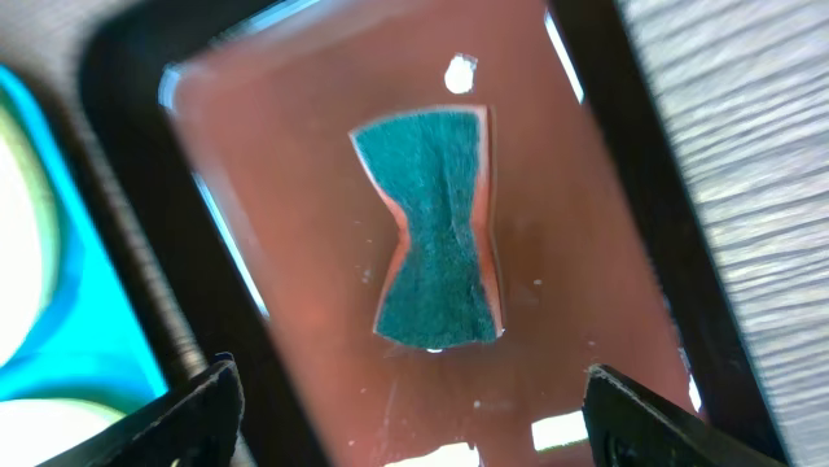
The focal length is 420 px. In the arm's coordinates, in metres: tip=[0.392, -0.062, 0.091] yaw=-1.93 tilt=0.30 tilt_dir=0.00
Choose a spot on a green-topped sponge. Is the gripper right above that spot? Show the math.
Green-topped sponge: at (435, 234)
Going straight down, the gripper lands at: (430, 297)
Gap right in the picture ~ 0.001 m
Gap up in the picture ~ 0.025 m
Picture right, in the arm's axes = (cos(yaw), sin(yaw)) = (cos(-1.93), sin(-1.93)) = (-0.352, -0.936)
Picture up, in the arm's axes = (-sin(yaw), cos(yaw)) = (0.936, -0.352)
Move = gap right * picture right + gap up * picture up = 0.001 * (-0.352, -0.936) + 0.025 * (0.936, -0.352) = (0.023, -0.010) m
Goal = tip + move = (0.392, -0.062) + (0.023, -0.010) = (0.415, -0.072) m
Length of the move = sqrt(0.023**2 + (-0.010)**2) = 0.025 m
Lined up (within 0.02 m)? 0.025 >= 0.02, so no
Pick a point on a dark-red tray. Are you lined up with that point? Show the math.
Dark-red tray: at (569, 260)
Going straight down, the gripper lands at: (430, 297)
Gap right in the picture ~ 0.057 m
Gap up in the picture ~ 0.010 m
Picture right, in the arm's axes = (cos(yaw), sin(yaw)) = (cos(-1.93), sin(-1.93)) = (-0.352, -0.936)
Picture up, in the arm's axes = (-sin(yaw), cos(yaw)) = (0.936, -0.352)
Move = gap right * picture right + gap up * picture up = 0.057 * (-0.352, -0.936) + 0.010 * (0.936, -0.352) = (-0.011, -0.057) m
Goal = tip + move = (0.392, -0.062) + (-0.011, -0.057) = (0.381, -0.119) m
Length of the move = sqrt((-0.011)**2 + (-0.057)**2) = 0.058 m
Lined up (within 0.02 m)? 0.058 >= 0.02, so no
